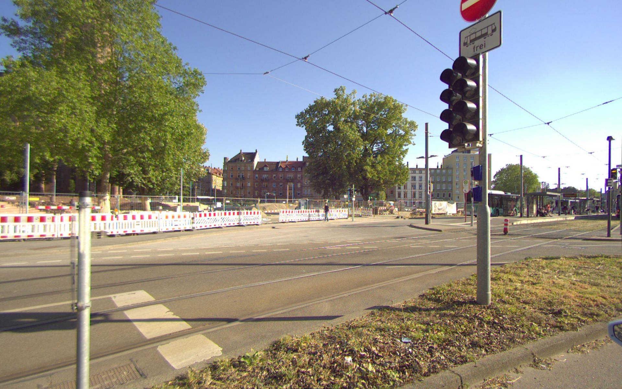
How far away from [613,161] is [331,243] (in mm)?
17174

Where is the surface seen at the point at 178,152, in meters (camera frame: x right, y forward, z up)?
(-13.11, 31.15, 4.19)

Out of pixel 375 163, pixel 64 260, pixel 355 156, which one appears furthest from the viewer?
pixel 355 156

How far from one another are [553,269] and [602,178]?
13.0 m

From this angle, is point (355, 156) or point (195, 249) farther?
point (355, 156)

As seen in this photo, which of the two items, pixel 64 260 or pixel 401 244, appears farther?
pixel 401 244

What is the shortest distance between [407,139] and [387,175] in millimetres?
8809

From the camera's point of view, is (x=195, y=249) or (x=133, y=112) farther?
(x=133, y=112)

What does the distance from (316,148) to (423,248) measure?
43.8m

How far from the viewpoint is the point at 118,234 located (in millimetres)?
14898

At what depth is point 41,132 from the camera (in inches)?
868

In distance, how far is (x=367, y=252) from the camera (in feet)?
31.2

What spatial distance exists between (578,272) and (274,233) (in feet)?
38.5

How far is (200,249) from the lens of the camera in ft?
32.9

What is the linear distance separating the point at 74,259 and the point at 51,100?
23.9m

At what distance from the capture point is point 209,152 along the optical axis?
4227 centimetres

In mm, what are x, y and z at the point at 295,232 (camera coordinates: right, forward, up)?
(-879, 15966, -1724)

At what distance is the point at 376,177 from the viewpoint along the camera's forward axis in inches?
2209

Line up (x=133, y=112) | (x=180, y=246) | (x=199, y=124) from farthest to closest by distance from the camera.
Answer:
(x=199, y=124) → (x=133, y=112) → (x=180, y=246)

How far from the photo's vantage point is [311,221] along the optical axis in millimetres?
26951

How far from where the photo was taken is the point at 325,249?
990 cm

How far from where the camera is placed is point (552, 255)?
8.13 metres

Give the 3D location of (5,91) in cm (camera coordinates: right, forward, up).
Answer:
(-2237, 2315, 732)
